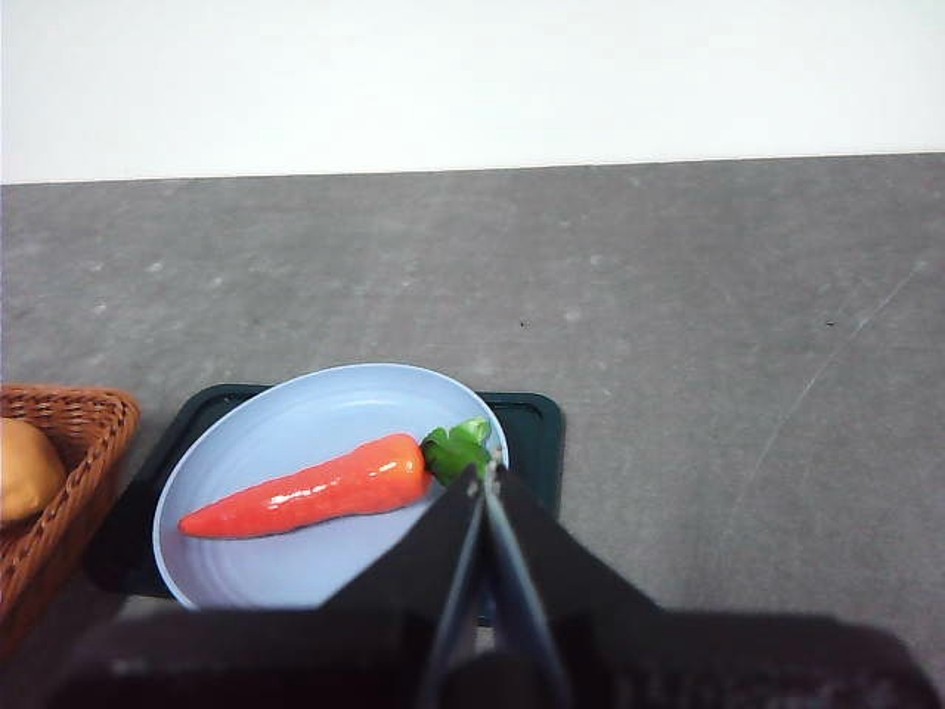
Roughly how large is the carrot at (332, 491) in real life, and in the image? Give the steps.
Physical size ≈ 16.3 cm
Edge pixels: (200, 535), (483, 441)
Size in the image = √((483 - 200)² + (535 - 441)²) = 298 px
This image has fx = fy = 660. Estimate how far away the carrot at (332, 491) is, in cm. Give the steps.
Depth = focal length × physical size / size in the image = 660 × 16.3 / 298 = 36.1 cm
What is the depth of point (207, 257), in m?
0.654
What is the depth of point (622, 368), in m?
0.475
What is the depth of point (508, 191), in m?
0.705
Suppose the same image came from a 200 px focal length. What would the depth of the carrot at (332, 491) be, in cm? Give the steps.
Depth = focal length × physical size / size in the image = 200 × 16.3 / 298 = 10.9 cm
